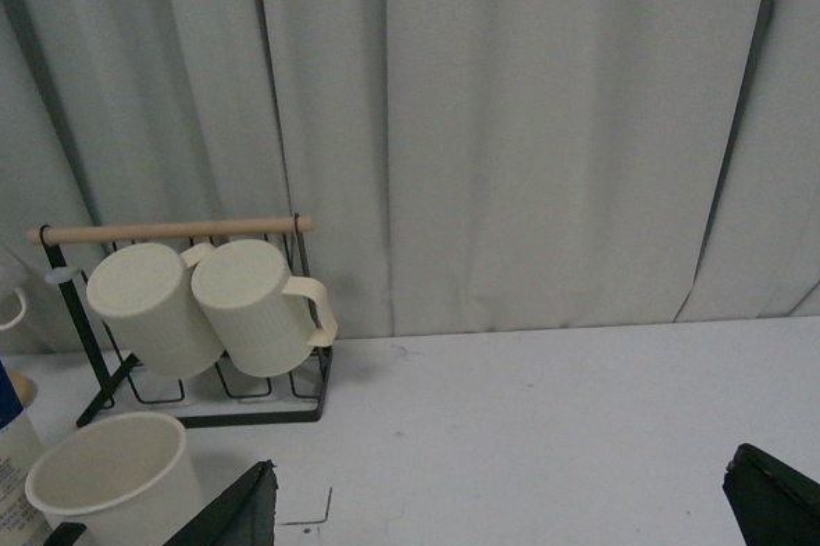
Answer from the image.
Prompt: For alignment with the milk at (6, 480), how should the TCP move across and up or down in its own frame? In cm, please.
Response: Move the gripper 27.3 centimetres to the left and 17.5 centimetres down.

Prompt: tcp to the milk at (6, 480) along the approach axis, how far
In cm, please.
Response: 17.3 centimetres forward.

